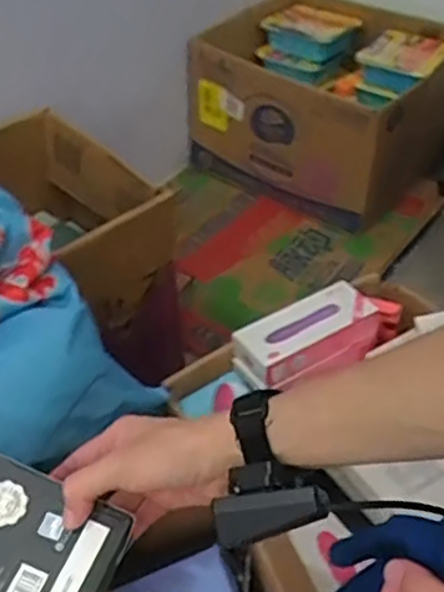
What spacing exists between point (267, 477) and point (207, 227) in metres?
1.108

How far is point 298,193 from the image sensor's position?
1417 millimetres

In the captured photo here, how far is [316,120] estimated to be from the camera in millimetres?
1268

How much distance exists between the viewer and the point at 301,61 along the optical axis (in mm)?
1551

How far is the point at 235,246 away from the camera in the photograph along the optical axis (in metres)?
1.385

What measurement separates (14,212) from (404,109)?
2.424 feet

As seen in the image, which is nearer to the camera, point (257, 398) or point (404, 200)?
point (257, 398)

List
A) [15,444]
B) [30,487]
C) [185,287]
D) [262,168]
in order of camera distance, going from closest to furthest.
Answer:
[30,487]
[15,444]
[185,287]
[262,168]

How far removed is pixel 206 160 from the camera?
154.1cm

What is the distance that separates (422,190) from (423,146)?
0.088 m

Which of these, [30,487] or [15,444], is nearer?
[30,487]

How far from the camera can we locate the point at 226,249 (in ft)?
4.546

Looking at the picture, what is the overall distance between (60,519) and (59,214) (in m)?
0.765

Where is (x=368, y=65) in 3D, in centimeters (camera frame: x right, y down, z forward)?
(27.9, -43.9, 138.7)

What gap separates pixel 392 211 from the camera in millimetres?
1394

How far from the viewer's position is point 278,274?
130.8 cm

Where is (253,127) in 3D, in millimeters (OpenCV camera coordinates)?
(60, -314, 1373)

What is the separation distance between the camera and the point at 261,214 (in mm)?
1388

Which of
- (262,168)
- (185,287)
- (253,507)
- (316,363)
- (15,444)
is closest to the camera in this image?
(253,507)

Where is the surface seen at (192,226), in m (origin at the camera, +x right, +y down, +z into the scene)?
(-0.060, -0.144, 1.522)

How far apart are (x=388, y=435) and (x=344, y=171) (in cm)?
96.1

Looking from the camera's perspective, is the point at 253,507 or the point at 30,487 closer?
the point at 253,507

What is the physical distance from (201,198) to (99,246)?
1.874 feet
